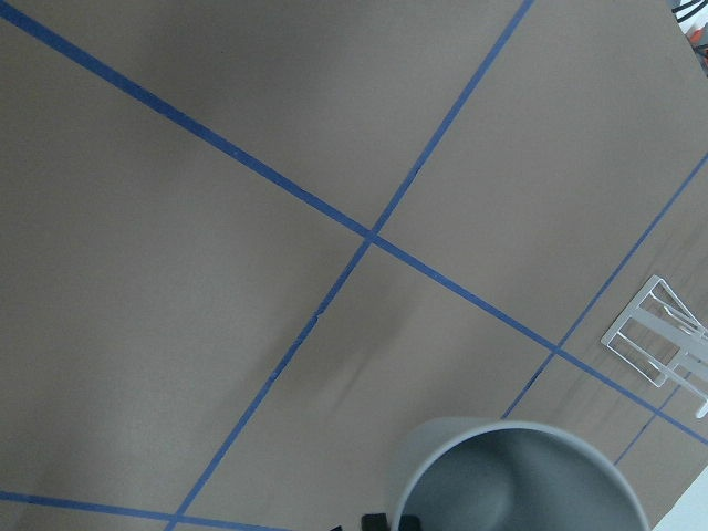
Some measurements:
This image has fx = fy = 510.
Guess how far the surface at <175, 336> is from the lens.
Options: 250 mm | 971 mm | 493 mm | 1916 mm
493 mm
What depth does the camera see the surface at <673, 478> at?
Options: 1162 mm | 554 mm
1162 mm
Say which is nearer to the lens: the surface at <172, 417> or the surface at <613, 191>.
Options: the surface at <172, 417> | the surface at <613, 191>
the surface at <172, 417>
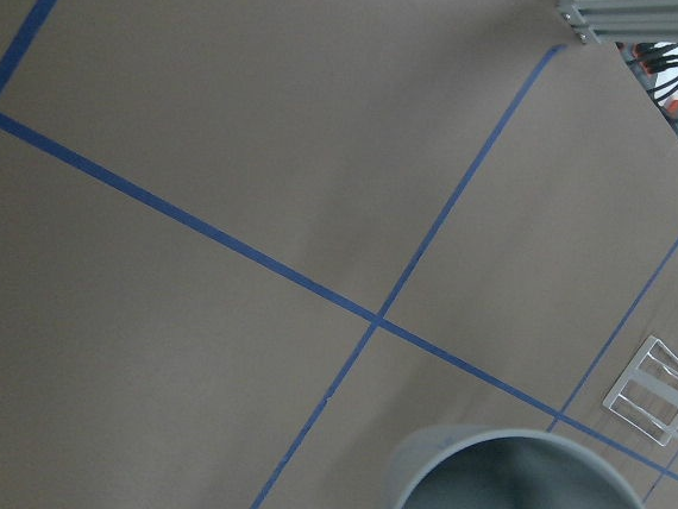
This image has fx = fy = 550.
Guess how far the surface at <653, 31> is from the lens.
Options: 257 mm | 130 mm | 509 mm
509 mm
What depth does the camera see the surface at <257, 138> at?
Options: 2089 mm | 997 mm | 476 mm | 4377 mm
476 mm
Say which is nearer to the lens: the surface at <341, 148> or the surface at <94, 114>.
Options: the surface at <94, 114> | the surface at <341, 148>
the surface at <94, 114>
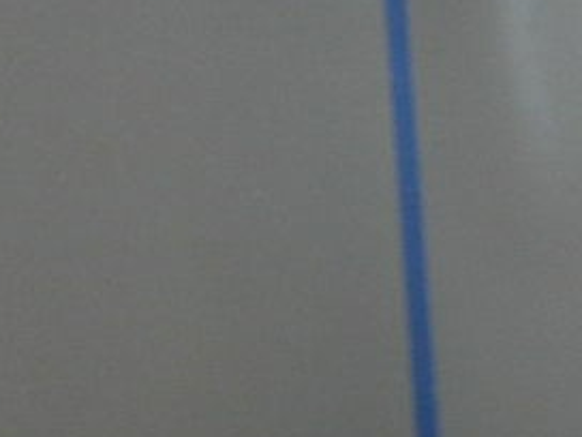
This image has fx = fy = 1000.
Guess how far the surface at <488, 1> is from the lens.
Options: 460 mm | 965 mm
460 mm
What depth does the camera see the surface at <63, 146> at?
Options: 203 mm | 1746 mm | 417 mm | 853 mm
417 mm
